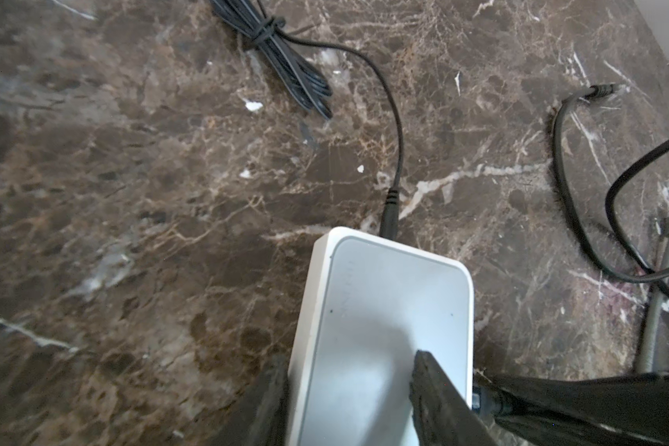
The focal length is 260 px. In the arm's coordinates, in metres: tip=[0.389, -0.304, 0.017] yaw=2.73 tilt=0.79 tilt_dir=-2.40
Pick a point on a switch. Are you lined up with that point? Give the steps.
Switch: at (383, 302)
Going straight down, the gripper lands at: (346, 371)
Error right in the image ≈ 0.011 m
Error up in the image ≈ 0.022 m
Image right, in the arm's axes = (cos(yaw), sin(yaw)) = (cos(2.73), sin(2.73)) = (-0.916, 0.400)
Image up, in the arm's axes = (-sin(yaw), cos(yaw)) = (-0.400, -0.916)
Move = error right * image right + error up * image up = 0.011 * (-0.916, 0.400) + 0.022 * (-0.400, -0.916) = (-0.019, -0.016) m
New position = tip + move = (0.389, -0.304) + (-0.019, -0.016) = (0.370, -0.320) m
Distance to move = sqrt((-0.019)^2 + (-0.016)^2) = 0.025 m
Lined up (within 0.02 m)? 0.025 >= 0.02, so no
